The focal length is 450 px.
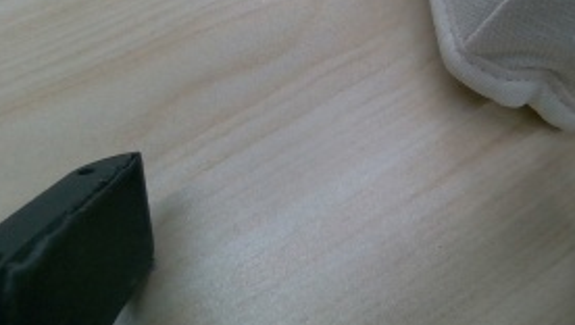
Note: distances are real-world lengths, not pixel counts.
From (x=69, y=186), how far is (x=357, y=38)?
0.267 feet

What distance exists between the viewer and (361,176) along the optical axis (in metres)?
0.11

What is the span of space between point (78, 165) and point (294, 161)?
52mm

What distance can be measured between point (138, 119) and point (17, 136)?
0.03 metres

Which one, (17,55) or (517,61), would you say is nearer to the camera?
(517,61)

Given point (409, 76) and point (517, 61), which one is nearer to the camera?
point (517, 61)

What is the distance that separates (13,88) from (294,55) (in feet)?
0.25

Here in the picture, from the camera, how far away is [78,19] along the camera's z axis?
0.433 feet

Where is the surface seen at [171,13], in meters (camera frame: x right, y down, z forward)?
(-0.033, -0.043, 0.131)

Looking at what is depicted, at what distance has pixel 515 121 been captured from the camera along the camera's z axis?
0.11 meters

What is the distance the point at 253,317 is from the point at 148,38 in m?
0.08

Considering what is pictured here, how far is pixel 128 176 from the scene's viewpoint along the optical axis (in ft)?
0.27

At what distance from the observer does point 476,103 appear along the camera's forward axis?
113 millimetres

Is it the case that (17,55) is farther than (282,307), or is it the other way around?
(17,55)

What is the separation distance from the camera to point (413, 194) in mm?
105

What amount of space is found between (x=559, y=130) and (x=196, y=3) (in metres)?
0.10

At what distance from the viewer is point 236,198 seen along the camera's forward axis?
108 millimetres

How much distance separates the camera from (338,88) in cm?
11.7

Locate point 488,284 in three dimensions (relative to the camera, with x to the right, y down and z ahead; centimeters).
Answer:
(4.4, 2.6, 9.6)

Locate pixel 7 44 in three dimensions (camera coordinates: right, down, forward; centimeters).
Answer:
(-7.8, -3.3, 13.0)

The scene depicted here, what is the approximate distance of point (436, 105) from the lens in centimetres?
11.3
